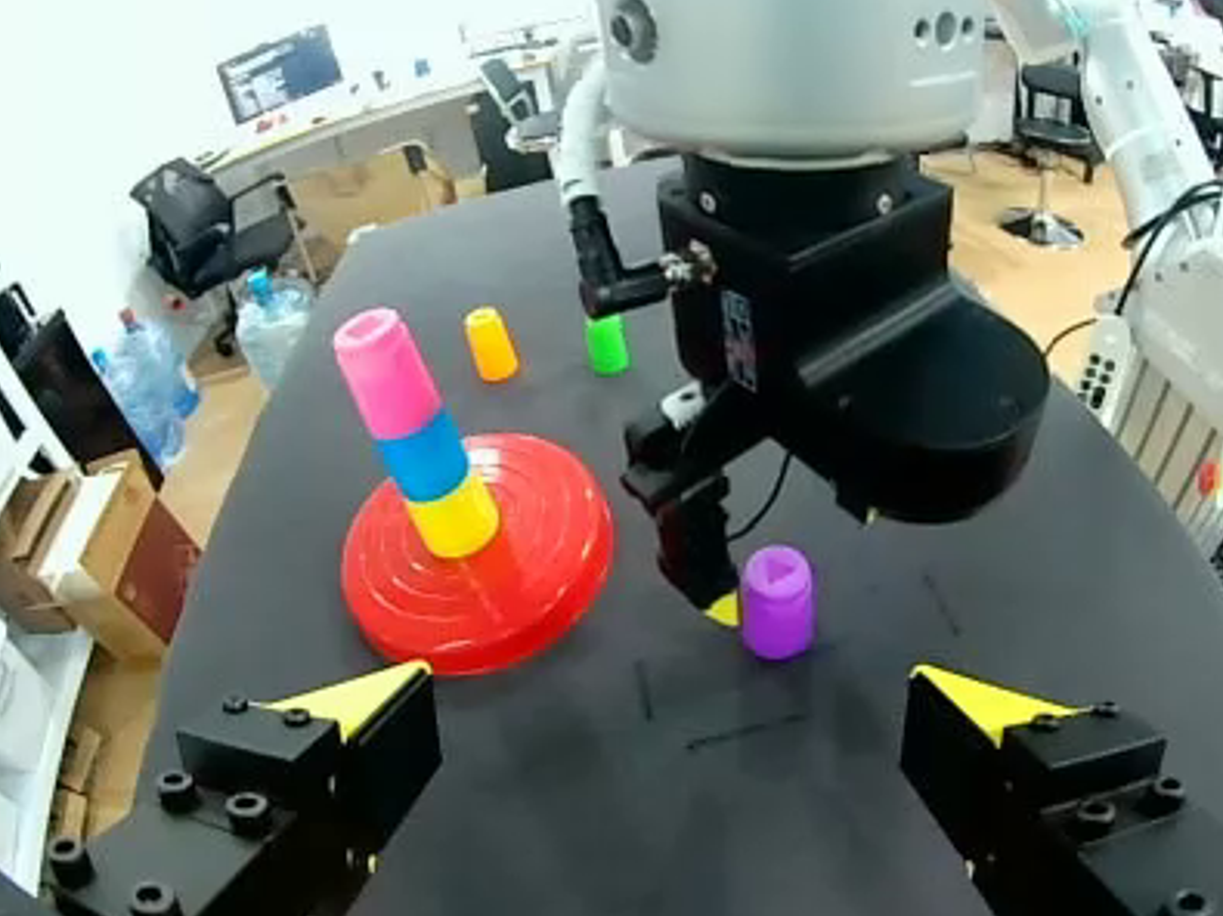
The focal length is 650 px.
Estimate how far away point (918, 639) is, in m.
0.31
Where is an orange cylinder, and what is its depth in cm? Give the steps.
Pixel: (493, 341)
Endpoints: (482, 306), (502, 381)
Size in the image = sqrt((502 - 482)^2 + (381 - 306)^2) = 78 px
Physical size ≈ 6.6 cm
Depth = focal length * physical size / size in the image = 650 * 6.6 / 78 = 55.0 cm
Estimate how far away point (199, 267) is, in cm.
193.8
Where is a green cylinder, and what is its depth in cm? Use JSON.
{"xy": [608, 341], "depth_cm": 50.6}
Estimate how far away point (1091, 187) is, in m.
2.61
